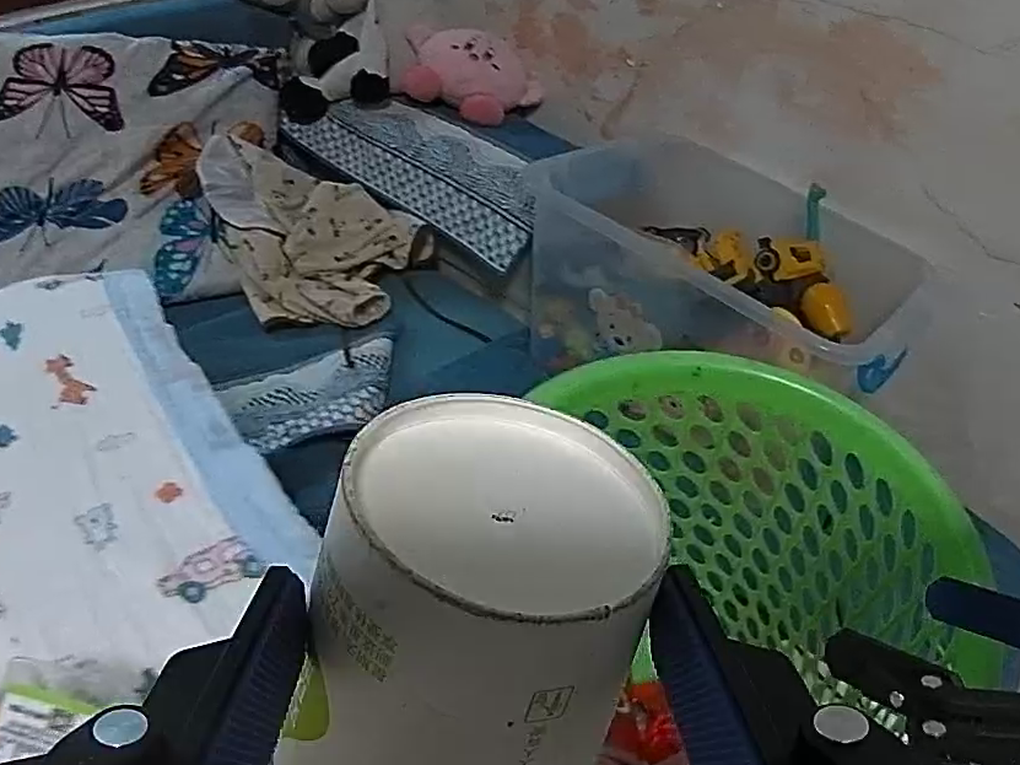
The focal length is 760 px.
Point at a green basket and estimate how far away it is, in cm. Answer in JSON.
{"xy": [813, 522], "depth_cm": 40.7}
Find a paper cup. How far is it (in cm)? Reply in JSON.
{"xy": [491, 561], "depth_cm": 10.3}
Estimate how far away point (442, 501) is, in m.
0.110
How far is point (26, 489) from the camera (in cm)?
33.1
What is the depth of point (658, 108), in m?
0.986
